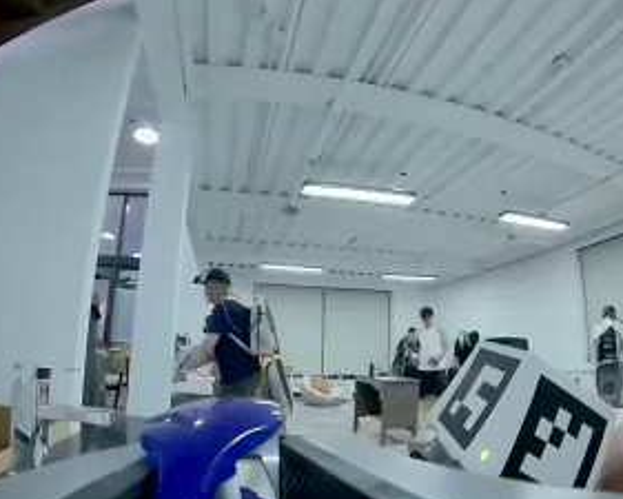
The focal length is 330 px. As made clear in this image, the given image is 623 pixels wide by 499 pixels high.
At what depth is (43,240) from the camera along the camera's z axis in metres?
1.005

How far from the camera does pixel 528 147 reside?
273.8 centimetres

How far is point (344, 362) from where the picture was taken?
191.45 inches

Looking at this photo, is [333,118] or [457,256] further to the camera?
[457,256]

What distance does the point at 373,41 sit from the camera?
2.023 metres

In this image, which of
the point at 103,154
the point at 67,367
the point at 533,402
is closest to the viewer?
the point at 533,402

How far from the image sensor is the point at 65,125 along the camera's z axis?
1.151m

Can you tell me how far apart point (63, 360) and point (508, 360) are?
1269 mm

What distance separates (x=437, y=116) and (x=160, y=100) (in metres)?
1.998

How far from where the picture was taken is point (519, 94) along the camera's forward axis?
7.973 feet

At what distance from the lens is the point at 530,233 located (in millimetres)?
4526

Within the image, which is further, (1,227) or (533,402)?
(1,227)

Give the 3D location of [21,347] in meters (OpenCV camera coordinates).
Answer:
(-1.024, 0.343, 0.877)

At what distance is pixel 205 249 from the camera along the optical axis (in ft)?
14.483

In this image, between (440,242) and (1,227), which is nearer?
(1,227)

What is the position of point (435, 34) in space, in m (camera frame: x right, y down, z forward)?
(0.822, -1.341, 1.954)

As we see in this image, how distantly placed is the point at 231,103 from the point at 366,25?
1.147 metres

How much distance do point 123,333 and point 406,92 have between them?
17.817 ft

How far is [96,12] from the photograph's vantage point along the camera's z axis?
1362mm

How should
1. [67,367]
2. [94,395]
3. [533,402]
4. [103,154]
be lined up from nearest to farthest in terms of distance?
[533,402] < [67,367] < [103,154] < [94,395]

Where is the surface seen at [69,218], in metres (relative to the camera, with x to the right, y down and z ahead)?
(-0.907, -0.137, 1.061)

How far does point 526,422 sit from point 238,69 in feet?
8.107

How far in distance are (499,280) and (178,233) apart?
5011 mm
